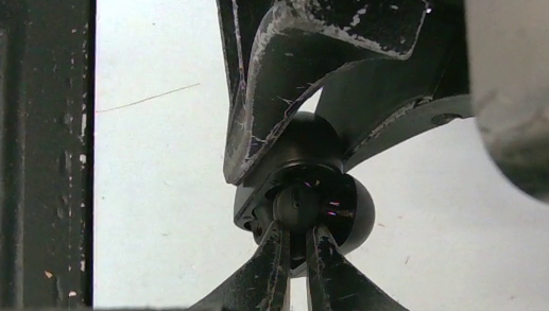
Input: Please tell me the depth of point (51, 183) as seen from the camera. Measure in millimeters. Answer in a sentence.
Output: The distance between the lens and point (51, 183) is 326 mm.
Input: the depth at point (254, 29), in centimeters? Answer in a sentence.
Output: The estimated depth of point (254, 29) from the camera is 14.2 cm.
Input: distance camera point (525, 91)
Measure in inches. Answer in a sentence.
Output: Point (525, 91) appears at a camera distance of 1.5 in.
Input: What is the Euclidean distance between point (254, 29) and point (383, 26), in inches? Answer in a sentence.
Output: As the crow flies, point (254, 29) to point (383, 26) is 3.0 in.
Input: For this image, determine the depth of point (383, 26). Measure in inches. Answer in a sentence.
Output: From where the picture was taken, point (383, 26) is about 2.8 in away.
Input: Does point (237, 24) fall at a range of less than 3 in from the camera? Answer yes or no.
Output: no
